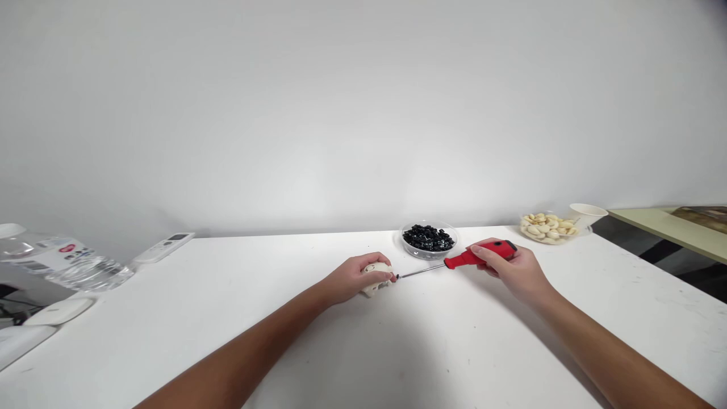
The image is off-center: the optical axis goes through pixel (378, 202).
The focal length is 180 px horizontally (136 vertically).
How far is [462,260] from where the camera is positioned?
12.13 inches

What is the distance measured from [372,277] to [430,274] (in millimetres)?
152

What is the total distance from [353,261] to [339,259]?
0.356 ft

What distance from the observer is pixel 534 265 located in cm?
27.0

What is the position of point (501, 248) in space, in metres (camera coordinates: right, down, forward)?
(0.192, 0.095, 0.278)

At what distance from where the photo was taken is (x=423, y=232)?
450 mm

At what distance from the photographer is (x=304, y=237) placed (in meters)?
0.502

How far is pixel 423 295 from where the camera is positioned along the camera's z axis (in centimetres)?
33.5

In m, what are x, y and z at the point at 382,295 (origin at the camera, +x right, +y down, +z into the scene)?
(0.008, 0.232, 0.335)

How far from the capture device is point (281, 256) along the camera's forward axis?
0.440 m

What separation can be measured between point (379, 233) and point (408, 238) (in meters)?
0.093

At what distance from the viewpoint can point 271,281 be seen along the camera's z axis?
37.7 centimetres

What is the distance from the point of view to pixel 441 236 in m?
0.435

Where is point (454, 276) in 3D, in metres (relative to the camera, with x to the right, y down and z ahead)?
(0.156, 0.203, 0.368)

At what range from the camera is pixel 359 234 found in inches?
19.80
